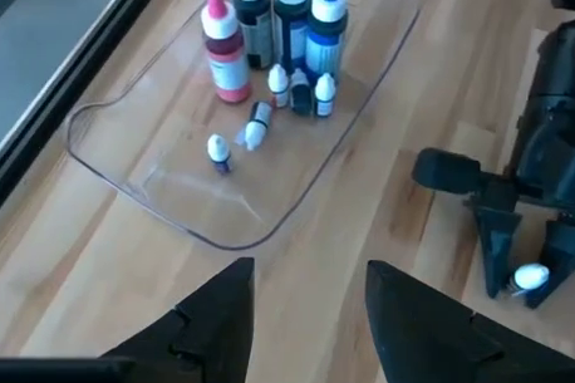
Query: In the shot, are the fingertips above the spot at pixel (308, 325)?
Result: yes
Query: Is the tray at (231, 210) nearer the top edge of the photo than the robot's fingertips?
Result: yes
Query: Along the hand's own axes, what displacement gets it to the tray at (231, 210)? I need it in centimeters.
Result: left by 5.4cm; down by 7.0cm; forward by 24.6cm
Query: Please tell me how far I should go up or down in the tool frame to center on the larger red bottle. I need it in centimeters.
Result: up by 8.4cm
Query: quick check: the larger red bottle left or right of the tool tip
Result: left
